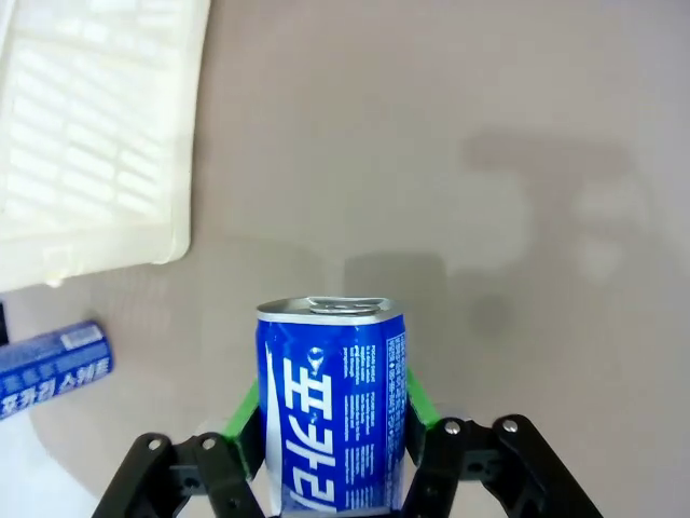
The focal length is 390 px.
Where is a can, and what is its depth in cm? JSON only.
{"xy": [329, 351], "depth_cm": 10.0}
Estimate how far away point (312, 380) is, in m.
0.10
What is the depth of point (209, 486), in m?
0.08
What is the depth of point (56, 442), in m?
0.40
